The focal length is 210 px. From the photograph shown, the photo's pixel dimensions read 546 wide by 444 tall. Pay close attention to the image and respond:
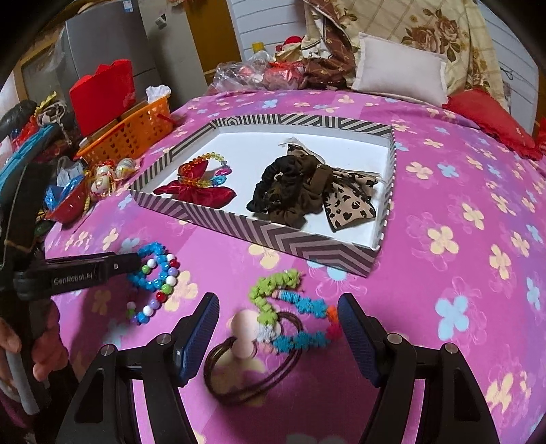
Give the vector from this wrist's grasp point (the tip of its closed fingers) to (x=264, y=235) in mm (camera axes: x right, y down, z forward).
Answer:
(-9, -42, 37)

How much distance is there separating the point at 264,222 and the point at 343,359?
0.109 metres

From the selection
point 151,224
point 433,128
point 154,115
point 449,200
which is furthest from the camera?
point 154,115

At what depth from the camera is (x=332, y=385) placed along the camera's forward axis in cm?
10.7

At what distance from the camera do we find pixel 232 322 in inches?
5.64

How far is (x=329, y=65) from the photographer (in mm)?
607

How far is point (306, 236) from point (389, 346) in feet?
0.295

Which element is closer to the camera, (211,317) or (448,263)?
(211,317)

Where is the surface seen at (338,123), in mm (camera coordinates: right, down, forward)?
(95, -178, 267)

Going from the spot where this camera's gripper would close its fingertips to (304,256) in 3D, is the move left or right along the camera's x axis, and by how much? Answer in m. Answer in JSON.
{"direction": "right", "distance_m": 0.022}

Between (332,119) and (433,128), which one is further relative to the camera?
(433,128)

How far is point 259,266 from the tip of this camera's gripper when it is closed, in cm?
5.0

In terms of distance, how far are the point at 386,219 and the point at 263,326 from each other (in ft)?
0.357

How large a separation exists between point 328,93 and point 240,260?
1.962 ft

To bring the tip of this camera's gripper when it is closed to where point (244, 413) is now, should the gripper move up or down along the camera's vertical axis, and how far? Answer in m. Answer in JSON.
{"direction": "down", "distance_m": 0.074}

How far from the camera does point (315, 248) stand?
147 mm

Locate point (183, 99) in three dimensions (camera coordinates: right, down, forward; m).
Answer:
(-0.720, -1.132, 1.273)

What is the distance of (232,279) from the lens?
0.170 metres

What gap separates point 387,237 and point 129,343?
9.97 inches

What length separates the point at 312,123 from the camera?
287 mm

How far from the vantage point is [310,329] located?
134mm

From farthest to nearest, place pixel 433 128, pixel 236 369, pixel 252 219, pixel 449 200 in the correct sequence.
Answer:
pixel 433 128 > pixel 449 200 > pixel 252 219 > pixel 236 369

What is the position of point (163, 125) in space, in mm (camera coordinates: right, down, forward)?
(-321, -339, 476)

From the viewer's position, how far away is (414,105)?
392mm

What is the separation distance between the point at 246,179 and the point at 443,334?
0.857ft

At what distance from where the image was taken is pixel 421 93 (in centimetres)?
49.3
